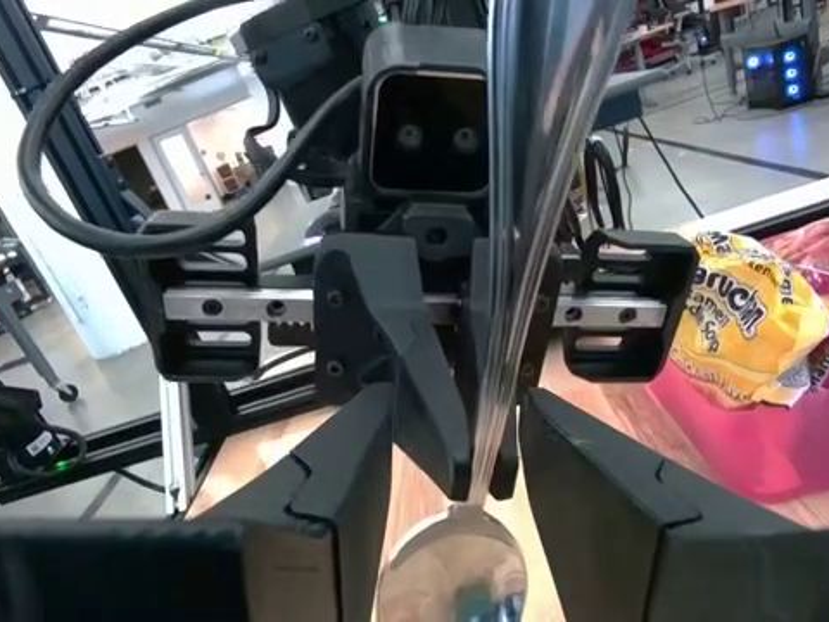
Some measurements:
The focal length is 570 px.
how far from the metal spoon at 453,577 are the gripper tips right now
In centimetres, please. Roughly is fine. 4 centimeters
